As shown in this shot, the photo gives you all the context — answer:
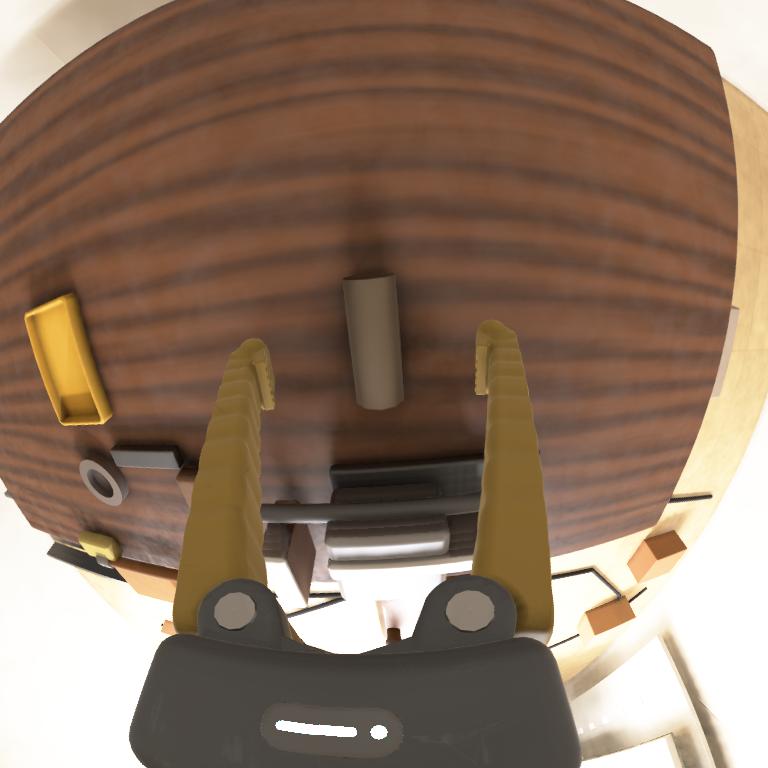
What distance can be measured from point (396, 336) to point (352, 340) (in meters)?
0.039

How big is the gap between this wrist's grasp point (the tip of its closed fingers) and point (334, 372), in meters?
0.126

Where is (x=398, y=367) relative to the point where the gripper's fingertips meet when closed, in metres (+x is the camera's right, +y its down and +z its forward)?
(0.021, 0.005, 0.078)

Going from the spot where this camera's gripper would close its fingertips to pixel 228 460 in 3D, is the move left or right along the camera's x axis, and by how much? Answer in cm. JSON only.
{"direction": "left", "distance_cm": 4.6}

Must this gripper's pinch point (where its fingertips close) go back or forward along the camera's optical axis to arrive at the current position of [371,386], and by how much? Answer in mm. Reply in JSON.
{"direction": "forward", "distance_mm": 75}

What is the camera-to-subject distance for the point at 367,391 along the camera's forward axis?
31.1 cm

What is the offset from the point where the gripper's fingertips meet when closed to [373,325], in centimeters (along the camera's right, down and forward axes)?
(-0.1, -2.9, 4.9)

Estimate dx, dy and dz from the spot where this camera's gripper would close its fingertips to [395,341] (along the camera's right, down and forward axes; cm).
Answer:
(1.8, -1.7, 6.6)

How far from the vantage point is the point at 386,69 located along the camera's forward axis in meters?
0.222

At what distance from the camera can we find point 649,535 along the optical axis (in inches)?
69.95

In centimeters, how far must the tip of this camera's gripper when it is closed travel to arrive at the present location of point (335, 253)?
12.8

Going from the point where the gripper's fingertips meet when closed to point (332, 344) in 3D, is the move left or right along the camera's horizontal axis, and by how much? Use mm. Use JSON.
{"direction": "left", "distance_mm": 44}

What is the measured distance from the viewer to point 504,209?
282mm

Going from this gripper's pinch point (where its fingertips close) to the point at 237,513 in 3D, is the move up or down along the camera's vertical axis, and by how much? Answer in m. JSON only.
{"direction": "down", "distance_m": 0.057}

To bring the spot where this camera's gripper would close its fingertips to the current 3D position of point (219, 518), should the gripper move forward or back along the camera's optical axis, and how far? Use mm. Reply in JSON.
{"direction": "back", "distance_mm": 152}

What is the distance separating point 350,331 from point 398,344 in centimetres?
4.5

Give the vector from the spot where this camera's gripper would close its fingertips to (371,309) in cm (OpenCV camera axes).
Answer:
(-0.2, -4.1, 4.4)

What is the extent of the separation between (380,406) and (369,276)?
4.65 inches

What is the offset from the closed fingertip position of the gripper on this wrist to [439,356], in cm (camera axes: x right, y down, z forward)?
(6.5, -0.8, 11.3)

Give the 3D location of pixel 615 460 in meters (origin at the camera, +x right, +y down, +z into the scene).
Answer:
(0.344, 0.114, 0.415)
